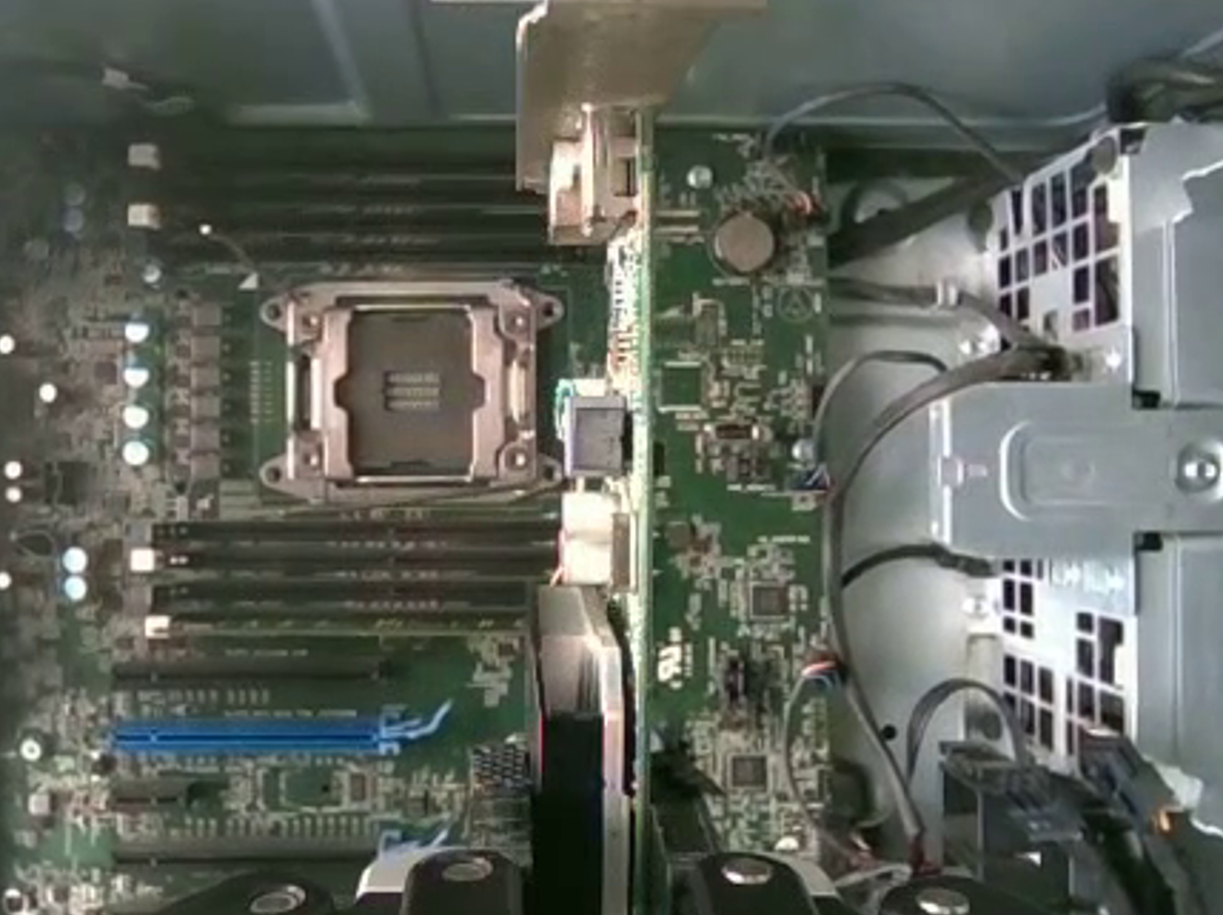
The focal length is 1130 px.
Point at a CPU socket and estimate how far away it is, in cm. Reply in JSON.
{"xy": [409, 374], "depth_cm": 38.3}
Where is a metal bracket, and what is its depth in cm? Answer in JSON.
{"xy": [1047, 471], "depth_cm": 30.7}
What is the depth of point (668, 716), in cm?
38.4
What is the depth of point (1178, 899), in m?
0.299
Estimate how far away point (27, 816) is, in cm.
38.0
